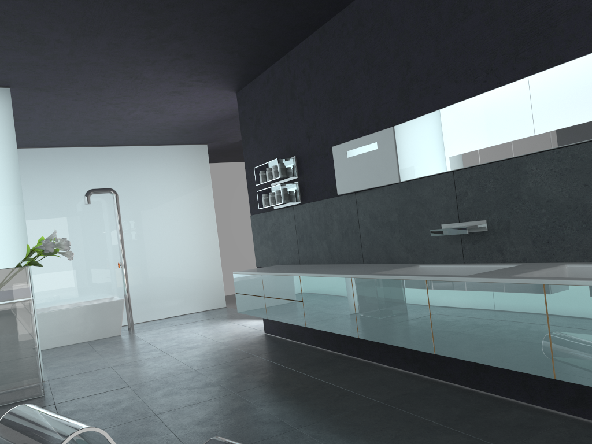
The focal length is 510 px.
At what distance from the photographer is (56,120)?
27.4ft

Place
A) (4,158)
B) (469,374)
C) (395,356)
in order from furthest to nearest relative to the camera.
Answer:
(4,158) > (395,356) > (469,374)

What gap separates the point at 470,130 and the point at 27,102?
20.2 feet

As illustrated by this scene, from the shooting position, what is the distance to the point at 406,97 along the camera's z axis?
4.71 meters

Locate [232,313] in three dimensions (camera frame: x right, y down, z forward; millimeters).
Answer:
(-1328, 1672, 10655)

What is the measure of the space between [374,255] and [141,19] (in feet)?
10.9

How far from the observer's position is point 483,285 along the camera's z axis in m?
3.21

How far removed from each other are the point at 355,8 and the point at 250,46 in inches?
58.2

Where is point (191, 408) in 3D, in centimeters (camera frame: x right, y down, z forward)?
(-97, 163, 475)

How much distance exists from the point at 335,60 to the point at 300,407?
362 cm

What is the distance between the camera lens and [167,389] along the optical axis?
547 centimetres

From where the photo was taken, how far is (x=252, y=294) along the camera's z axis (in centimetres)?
641

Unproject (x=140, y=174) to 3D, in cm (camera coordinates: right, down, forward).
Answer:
(-335, -126, 1104)

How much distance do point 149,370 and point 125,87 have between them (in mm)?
3840

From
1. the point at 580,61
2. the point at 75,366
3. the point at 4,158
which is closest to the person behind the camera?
the point at 580,61

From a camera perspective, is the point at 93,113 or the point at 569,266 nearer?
the point at 569,266

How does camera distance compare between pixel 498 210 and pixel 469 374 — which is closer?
pixel 498 210

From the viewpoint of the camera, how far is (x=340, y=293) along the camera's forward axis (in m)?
4.65

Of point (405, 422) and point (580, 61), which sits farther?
point (405, 422)

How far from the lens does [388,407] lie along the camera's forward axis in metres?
4.19

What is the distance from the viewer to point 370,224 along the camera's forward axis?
534cm

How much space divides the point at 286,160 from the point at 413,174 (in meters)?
2.25

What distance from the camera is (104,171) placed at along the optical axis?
10.7 m
